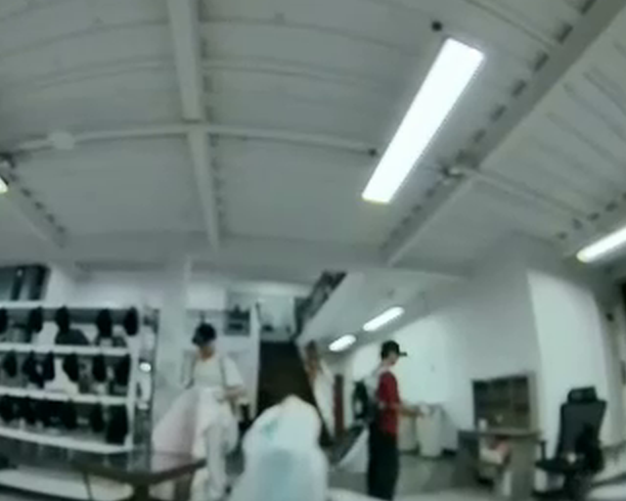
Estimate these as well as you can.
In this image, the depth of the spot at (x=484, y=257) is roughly 3584mm.
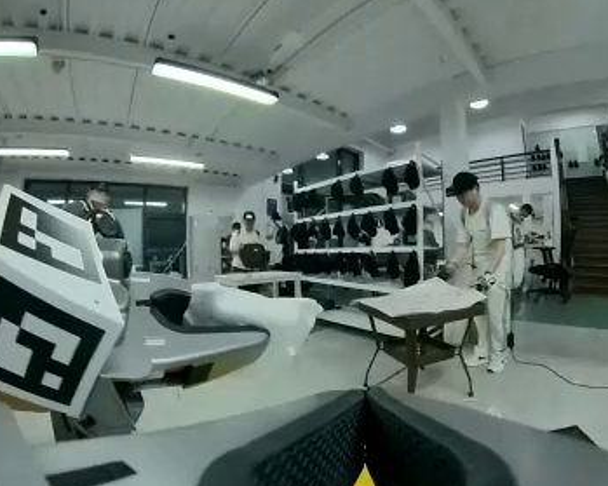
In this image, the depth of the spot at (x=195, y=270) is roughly 5462mm.
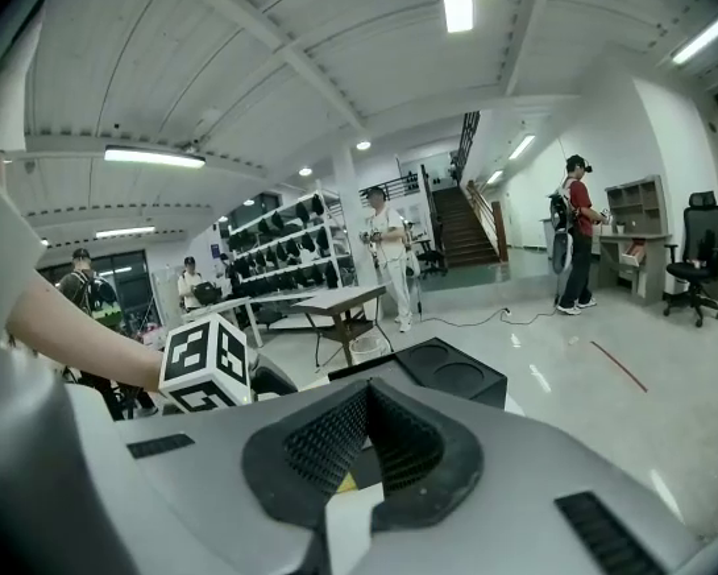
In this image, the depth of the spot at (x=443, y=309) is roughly 2615mm.
